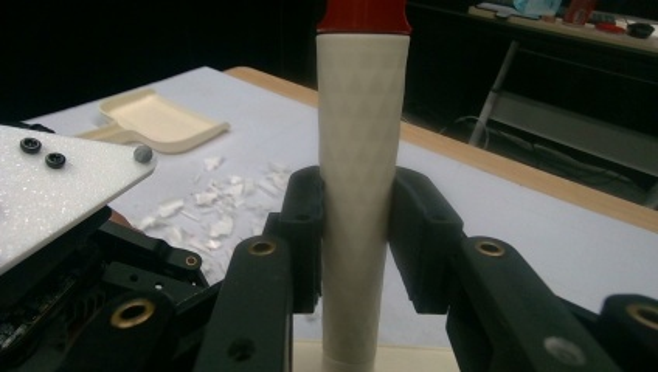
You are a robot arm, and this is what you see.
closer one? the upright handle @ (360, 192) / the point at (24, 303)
upright handle @ (360, 192)
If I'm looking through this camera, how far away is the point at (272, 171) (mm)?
418
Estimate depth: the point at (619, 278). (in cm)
33.1
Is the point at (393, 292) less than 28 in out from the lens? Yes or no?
yes
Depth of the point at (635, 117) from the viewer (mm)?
1316
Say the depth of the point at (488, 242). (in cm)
7.4
